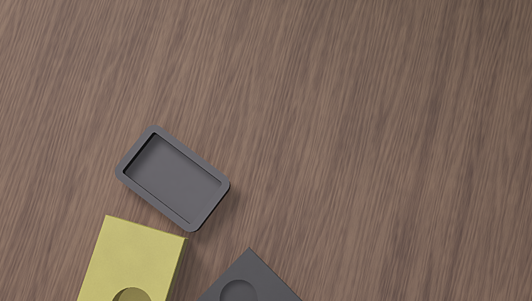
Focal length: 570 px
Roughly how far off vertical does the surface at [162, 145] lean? about 90 degrees
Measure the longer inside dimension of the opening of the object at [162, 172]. about 0.064 meters
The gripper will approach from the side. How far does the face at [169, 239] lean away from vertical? about 90 degrees
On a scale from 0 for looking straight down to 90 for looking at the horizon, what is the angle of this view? about 9 degrees
